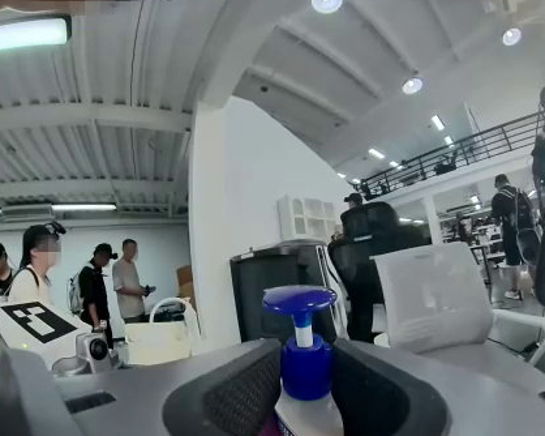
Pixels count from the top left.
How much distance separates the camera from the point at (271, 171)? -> The depth is 2922 mm.
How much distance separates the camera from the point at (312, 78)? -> The depth is 5002 mm.
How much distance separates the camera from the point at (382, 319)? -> The depth is 801 mm.
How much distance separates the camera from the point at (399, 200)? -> The depth is 4976 mm.
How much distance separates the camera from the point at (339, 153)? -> The depth is 6803 mm.
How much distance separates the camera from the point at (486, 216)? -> The depth is 3374 mm.
